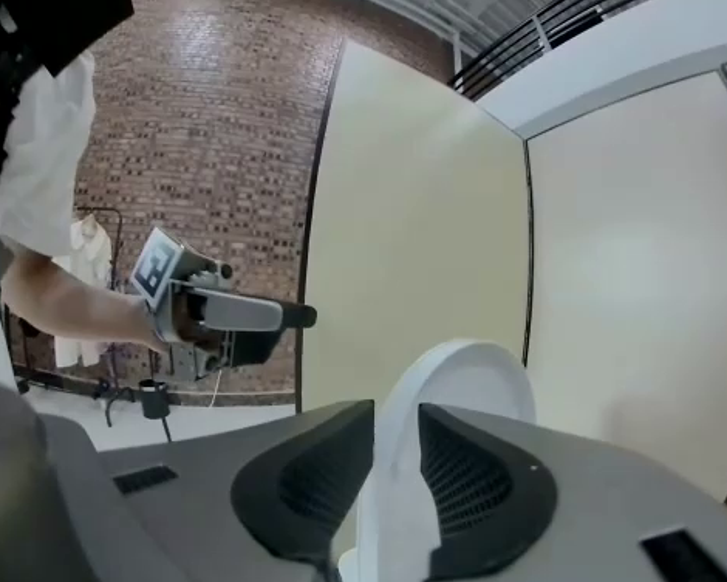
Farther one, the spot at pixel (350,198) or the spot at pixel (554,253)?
The spot at pixel (554,253).
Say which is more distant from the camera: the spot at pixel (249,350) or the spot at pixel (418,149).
The spot at pixel (418,149).
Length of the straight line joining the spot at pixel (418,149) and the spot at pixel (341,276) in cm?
About 43.1 centimetres.
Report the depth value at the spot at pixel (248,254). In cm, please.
About 182.7 centimetres.
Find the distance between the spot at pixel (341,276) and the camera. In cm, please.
About 53.1 centimetres.
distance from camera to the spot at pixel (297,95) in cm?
About 189.7 centimetres.
